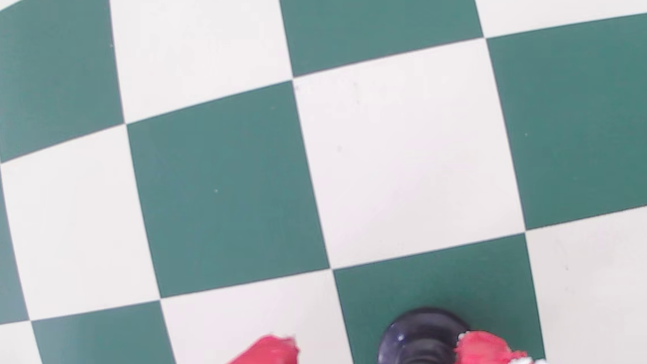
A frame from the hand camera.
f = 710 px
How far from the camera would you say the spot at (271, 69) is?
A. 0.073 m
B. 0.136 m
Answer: B
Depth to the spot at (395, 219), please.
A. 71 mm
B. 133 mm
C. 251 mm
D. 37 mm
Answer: B
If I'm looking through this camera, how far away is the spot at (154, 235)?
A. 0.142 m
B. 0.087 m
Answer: A
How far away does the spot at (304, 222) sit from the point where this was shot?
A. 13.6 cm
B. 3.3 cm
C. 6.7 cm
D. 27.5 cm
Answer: A
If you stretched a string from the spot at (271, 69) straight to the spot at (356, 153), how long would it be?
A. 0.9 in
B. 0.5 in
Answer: A
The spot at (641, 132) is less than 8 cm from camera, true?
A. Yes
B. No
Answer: B
